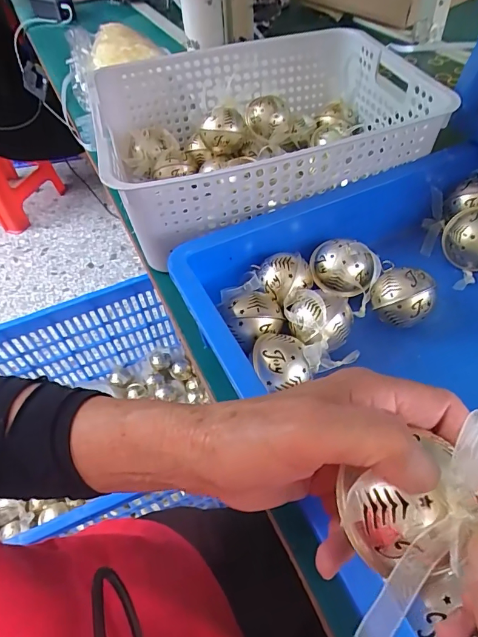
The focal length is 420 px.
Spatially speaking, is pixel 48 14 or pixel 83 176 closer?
pixel 48 14

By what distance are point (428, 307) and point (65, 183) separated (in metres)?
1.941

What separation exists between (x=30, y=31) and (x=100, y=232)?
72.5 cm

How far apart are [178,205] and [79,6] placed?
1.063m

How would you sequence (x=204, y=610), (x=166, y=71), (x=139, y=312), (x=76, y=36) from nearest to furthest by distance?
(x=204, y=610) < (x=166, y=71) < (x=76, y=36) < (x=139, y=312)

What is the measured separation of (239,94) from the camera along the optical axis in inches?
21.65

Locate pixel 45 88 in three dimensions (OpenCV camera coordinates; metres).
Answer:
(-0.512, -0.608, 1.106)

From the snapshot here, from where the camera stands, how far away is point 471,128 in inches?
17.17

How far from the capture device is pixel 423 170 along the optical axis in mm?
411

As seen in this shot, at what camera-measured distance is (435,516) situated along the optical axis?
148mm

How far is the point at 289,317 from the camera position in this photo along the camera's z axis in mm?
348

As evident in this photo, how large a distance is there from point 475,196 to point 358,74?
9.15 inches

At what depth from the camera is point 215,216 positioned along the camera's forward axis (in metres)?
0.401

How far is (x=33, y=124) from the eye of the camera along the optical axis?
1265mm

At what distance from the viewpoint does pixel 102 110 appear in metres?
0.530

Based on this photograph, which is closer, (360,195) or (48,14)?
(360,195)

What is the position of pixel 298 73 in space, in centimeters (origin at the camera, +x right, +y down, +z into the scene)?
(7.9, -32.3, 55.3)

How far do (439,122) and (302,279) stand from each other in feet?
0.671

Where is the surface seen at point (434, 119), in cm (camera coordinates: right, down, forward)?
(18.1, -18.5, 39.0)

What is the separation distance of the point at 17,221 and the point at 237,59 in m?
1.545

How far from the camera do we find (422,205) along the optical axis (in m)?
0.443

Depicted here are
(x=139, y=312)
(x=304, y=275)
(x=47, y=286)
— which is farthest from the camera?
(x=47, y=286)

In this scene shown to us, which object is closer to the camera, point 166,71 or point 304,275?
point 304,275
